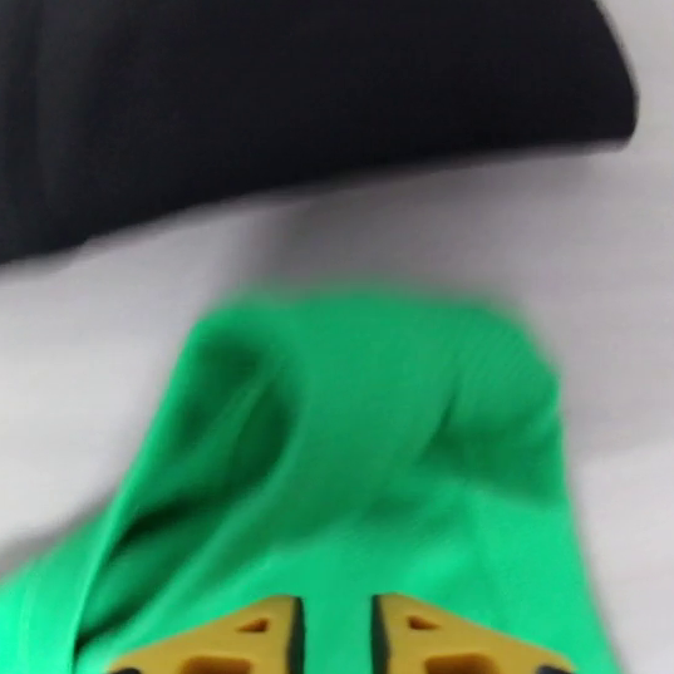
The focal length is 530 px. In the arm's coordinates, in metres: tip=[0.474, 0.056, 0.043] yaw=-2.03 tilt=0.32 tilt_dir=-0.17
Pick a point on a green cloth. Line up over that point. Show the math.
Green cloth: pixel (348, 446)
Where the gripper would land: (364, 550)
Gap right in the image ≈ -0.003 m
Gap up in the image ≈ 0.027 m
Image right, in the arm's axes = (cos(yaw), sin(yaw)) = (cos(-2.03), sin(-2.03)) = (-0.443, -0.896)
Image up, in the arm's axes = (-sin(yaw), cos(yaw)) = (0.896, -0.443)
Move = gap right × image right + gap up × image up = -0.003 × (-0.443, -0.896) + 0.027 × (0.896, -0.443) = (0.026, -0.009) m
Target = tip + move = (0.474, 0.056) + (0.026, -0.009) = (0.500, 0.047) m
Distance to move = √(0.026² + (-0.009)²) = 0.028 m
Already lined up (within 0.02 m)? 0.028 ≥ 0.02, so no
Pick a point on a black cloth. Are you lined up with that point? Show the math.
Black cloth: pixel (38, 108)
Where the gripper would land: (364, 550)
Gap right in the image ≈ -0.059 m
Gap up in the image ≈ 0.096 m
Image right, in the arm's axes = (cos(yaw), sin(yaw)) = (cos(-2.03), sin(-2.03)) = (-0.443, -0.896)
Image up, in the arm's axes = (-sin(yaw), cos(yaw)) = (0.896, -0.443)
Move = gap right × image right + gap up × image up = -0.059 × (-0.443, -0.896) + 0.096 × (0.896, -0.443) = (0.112, 0.010) m
Target = tip + move = (0.474, 0.056) + (0.112, 0.010) = (0.586, 0.066) m
Distance to move = √(0.112² + 0.010²) = 0.112 m
Lined up (within 0.02 m)? 0.112 ≥ 0.02, so no
